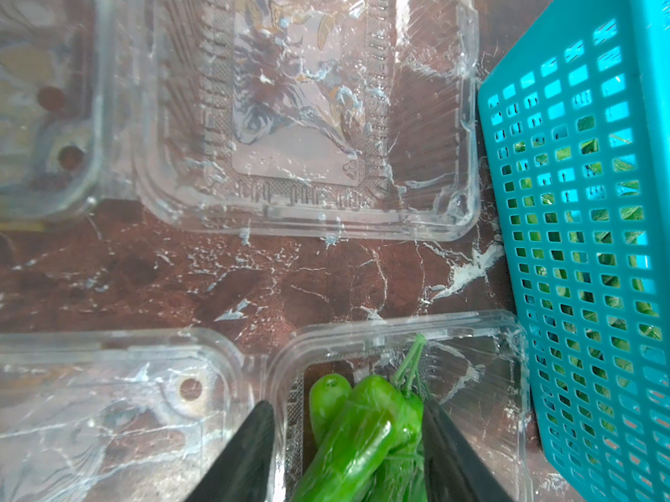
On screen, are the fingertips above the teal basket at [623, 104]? no
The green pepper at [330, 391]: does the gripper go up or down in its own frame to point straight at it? down
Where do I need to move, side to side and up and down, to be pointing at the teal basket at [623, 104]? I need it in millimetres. right 120 mm, up 81 mm
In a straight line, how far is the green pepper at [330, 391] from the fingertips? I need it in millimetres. 63 mm
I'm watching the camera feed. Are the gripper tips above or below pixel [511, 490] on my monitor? above
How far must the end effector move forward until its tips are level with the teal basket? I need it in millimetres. 76 mm
